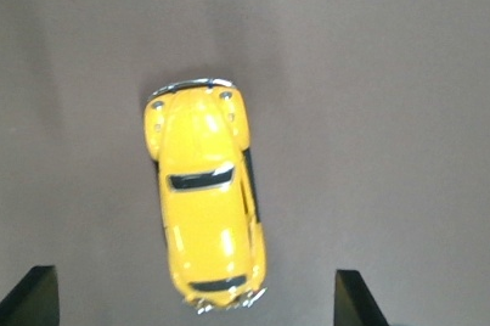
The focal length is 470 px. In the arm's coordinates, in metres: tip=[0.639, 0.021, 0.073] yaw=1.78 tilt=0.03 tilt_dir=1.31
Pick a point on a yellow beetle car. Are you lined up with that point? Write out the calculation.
Yellow beetle car: pixel (197, 129)
Spot straight below the gripper: (203, 235)
Offset right in the picture ≈ -0.002 m
Offset up in the picture ≈ 0.045 m
Picture right, in the arm's axes = (cos(yaw), sin(yaw)) = (cos(1.78), sin(1.78)) = (-0.208, 0.978)
Picture up, in the arm's axes = (-sin(yaw), cos(yaw)) = (-0.978, -0.208)
Move = offset right × picture right + offset up × picture up = -0.002 × (-0.208, 0.978) + 0.045 × (-0.978, -0.208) = (-0.044, -0.011) m
Goal = tip + move = (0.639, 0.021) + (-0.044, -0.011) = (0.595, 0.010) m
Length of the move = √((-0.044)² + (-0.011)²) = 0.045 m
Lined up (within 0.02 m)? 0.045 ≥ 0.02, so no
